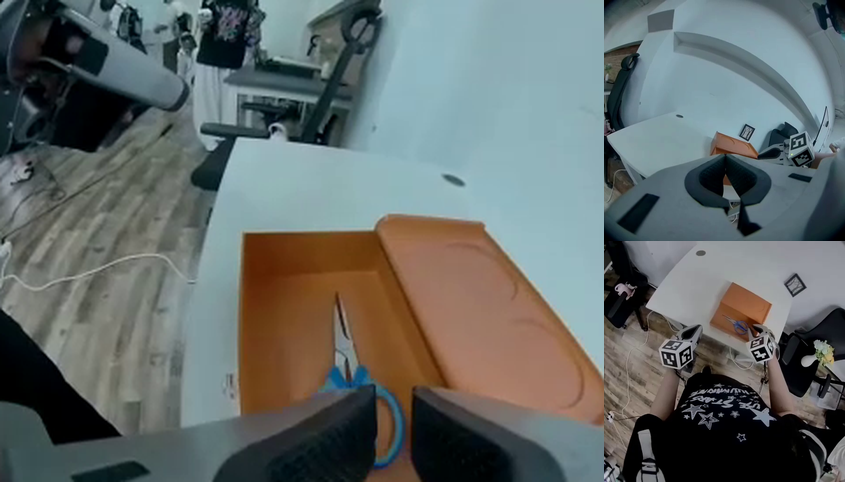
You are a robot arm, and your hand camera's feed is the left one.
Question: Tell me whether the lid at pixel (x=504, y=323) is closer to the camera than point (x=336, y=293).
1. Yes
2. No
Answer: 1. Yes

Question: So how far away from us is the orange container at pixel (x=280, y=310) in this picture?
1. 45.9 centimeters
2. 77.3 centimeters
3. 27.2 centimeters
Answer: 3. 27.2 centimeters

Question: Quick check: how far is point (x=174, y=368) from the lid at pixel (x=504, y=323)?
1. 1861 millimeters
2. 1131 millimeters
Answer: 2. 1131 millimeters

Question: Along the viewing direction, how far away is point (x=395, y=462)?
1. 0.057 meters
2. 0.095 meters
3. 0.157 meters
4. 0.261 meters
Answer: 3. 0.157 meters

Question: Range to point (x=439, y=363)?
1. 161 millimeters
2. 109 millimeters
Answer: 1. 161 millimeters

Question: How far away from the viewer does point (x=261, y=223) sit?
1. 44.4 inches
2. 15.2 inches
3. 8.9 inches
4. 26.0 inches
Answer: 2. 15.2 inches

